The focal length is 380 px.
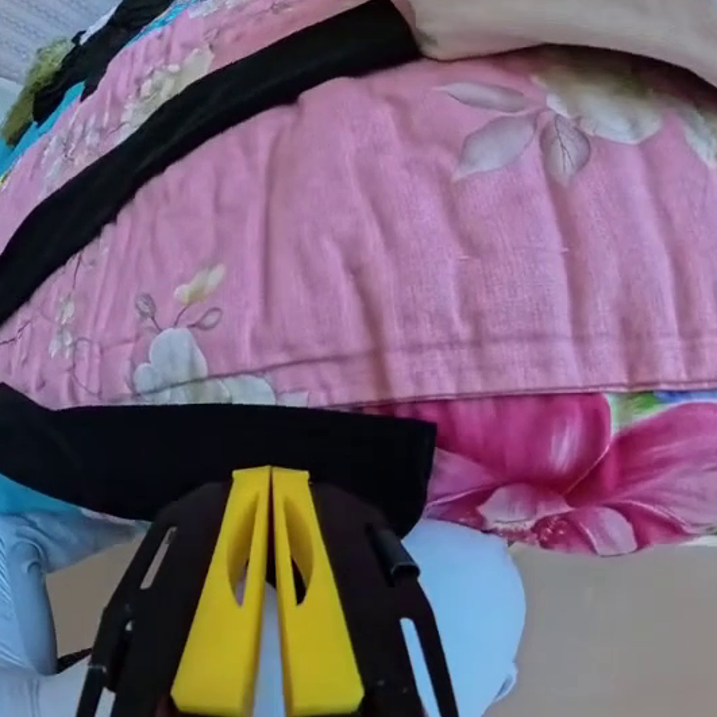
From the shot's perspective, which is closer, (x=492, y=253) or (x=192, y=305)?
(x=492, y=253)

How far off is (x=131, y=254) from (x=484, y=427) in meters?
0.307

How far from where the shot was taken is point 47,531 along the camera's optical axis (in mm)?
466

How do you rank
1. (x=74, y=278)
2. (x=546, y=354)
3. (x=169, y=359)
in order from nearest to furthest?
(x=546, y=354)
(x=169, y=359)
(x=74, y=278)

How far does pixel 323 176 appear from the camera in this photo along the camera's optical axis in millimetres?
226

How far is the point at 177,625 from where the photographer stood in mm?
52

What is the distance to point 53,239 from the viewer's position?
0.370 metres

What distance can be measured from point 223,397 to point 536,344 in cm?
17.1

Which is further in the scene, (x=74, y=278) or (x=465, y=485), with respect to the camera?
(x=74, y=278)

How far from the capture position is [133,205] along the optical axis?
31.9 cm

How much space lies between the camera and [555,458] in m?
0.166

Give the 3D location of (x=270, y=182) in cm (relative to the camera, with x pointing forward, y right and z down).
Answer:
(24.5, -5.2, -12.0)

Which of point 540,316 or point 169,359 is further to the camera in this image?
point 169,359

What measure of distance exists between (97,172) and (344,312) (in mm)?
399

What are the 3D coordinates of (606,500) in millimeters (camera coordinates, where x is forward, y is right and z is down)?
(163, 127, 59)

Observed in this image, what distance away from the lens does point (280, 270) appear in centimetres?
22.0

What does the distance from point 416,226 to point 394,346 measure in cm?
6.3

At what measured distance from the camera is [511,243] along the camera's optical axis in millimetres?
179

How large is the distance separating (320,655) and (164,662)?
0.029 metres

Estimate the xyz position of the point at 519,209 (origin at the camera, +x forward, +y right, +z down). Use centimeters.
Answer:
(18.2, 8.0, -7.6)

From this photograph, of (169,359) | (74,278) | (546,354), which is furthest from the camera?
(74,278)

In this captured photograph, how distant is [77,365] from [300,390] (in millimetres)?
234

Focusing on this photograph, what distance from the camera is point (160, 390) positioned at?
235mm
